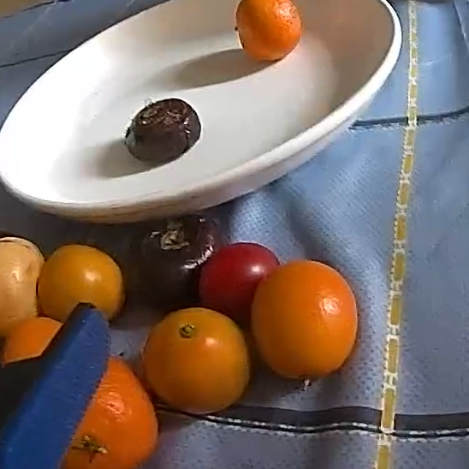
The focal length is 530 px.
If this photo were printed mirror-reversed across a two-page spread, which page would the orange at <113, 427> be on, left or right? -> right
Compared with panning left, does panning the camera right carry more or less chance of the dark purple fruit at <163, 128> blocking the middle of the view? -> less
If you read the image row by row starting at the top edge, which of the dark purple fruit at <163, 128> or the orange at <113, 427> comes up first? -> the dark purple fruit
